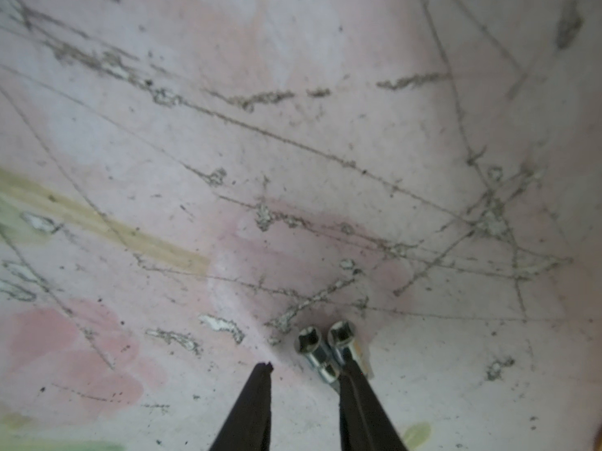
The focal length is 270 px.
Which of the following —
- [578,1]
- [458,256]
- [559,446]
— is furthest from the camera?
[559,446]

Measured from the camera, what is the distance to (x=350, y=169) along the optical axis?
79 mm

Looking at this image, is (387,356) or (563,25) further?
(387,356)

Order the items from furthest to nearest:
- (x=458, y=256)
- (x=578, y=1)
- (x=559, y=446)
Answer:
(x=559, y=446) → (x=458, y=256) → (x=578, y=1)

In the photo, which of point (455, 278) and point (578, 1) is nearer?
point (578, 1)

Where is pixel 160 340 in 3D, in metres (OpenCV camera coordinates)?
(-0.053, 0.040, 0.104)

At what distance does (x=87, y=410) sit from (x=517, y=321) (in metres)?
0.178

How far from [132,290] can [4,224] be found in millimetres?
41

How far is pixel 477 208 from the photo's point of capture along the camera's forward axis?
0.084 m

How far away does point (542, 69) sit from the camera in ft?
0.227

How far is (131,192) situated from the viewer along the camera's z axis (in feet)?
0.268

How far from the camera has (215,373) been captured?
0.111m

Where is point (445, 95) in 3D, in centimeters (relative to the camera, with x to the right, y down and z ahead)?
(3.8, -3.2, 7.2)

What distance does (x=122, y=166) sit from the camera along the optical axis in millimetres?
78

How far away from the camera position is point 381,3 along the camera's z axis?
64 millimetres

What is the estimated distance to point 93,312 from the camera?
9.9 cm

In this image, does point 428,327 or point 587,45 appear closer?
point 587,45

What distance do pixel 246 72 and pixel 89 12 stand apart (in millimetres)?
38

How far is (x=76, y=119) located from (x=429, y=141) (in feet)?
0.317

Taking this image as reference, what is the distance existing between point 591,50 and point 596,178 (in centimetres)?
3.4

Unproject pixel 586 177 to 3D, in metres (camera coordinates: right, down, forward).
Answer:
(0.085, -0.013, 0.080)

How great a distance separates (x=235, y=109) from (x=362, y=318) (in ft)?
0.255

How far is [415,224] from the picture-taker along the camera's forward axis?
86 mm
